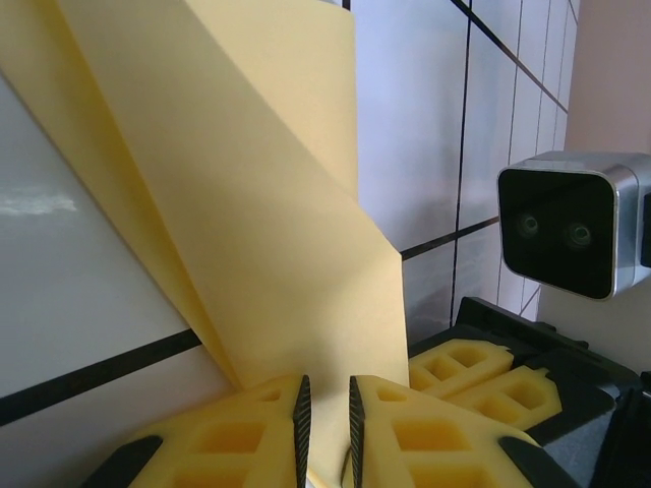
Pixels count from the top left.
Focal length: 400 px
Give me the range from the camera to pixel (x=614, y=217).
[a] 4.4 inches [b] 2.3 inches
[a] 4.4 inches
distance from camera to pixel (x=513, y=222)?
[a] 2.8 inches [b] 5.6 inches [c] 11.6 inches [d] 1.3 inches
[b] 5.6 inches
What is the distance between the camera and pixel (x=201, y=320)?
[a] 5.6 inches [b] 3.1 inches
[b] 3.1 inches
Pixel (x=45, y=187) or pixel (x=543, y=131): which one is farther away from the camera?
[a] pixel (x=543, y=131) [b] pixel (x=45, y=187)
[a] pixel (x=543, y=131)
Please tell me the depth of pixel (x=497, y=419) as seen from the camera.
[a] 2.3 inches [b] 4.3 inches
[b] 4.3 inches
